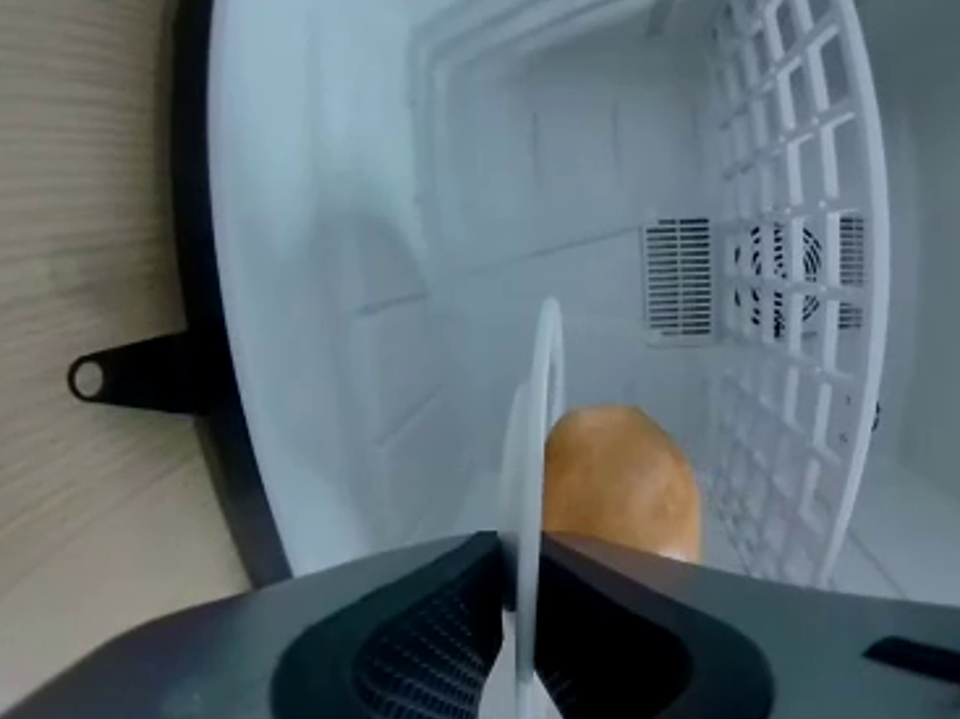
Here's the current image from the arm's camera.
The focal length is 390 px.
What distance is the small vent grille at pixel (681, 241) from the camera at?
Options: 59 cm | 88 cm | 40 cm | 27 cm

27 cm

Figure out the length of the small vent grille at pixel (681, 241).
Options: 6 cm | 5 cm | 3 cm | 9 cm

9 cm

